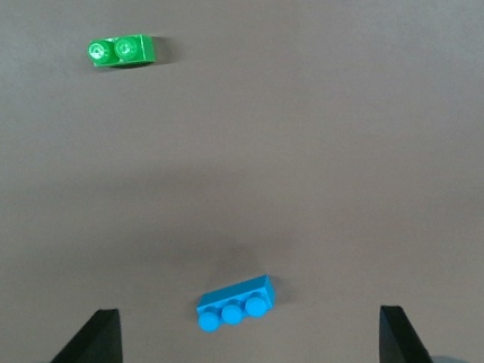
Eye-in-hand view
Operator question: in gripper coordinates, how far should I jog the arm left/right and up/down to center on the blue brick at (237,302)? left by 4.4 cm; down by 16.5 cm
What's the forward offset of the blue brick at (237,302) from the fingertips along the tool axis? approx. 37.6 cm
